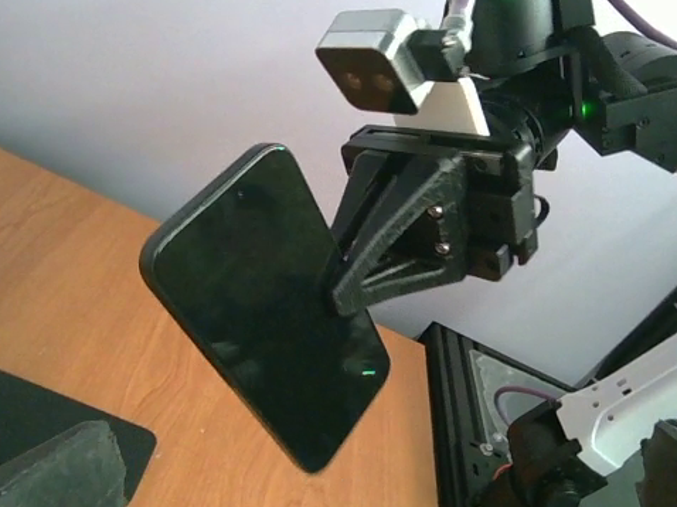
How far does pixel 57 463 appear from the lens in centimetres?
8.0

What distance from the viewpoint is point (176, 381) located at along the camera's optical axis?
530mm

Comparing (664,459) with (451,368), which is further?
(451,368)

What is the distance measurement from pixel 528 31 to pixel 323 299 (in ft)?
0.594

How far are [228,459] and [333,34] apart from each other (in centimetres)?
38.5

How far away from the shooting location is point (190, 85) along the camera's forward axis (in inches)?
26.28

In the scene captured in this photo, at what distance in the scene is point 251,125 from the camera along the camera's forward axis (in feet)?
2.258

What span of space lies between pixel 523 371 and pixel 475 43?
65.8cm

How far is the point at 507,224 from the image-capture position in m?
0.252

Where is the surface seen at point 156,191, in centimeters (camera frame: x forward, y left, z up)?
(74.4, 23.9, 8.1)

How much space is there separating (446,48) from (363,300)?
110mm

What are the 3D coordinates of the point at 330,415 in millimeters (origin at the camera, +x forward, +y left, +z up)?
(254, 3, -74)

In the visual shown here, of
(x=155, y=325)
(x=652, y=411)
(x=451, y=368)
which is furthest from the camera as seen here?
(x=451, y=368)

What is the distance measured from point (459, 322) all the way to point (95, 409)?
0.528 m

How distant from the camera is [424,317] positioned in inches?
32.46

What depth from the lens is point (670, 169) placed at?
0.322 meters

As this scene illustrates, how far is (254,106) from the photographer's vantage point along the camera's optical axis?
0.676 meters

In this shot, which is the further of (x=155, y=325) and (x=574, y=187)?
(x=574, y=187)

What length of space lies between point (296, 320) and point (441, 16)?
49.7 cm

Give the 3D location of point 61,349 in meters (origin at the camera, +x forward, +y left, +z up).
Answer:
(0.499, 0.243, -0.084)

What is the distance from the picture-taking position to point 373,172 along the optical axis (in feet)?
0.880

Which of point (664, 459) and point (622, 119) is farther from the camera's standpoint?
point (622, 119)

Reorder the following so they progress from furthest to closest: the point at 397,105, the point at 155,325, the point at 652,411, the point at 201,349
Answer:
the point at 155,325 → the point at 652,411 → the point at 397,105 → the point at 201,349
